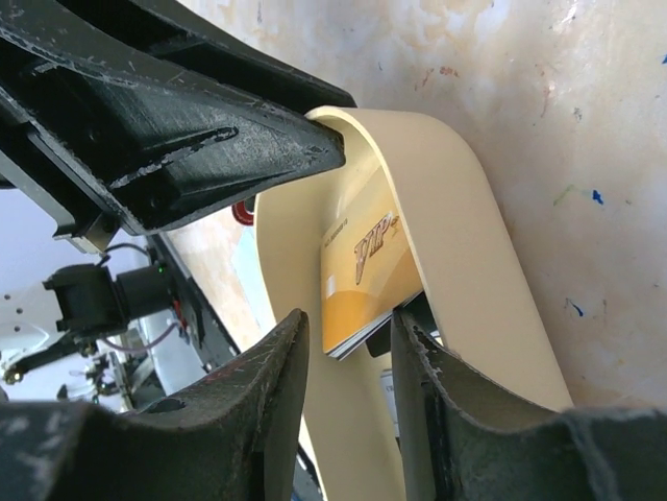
Give the horizontal offset in the image from the fingertips to the beige tray at 489,323. (in cm) Positive means right. 3.7
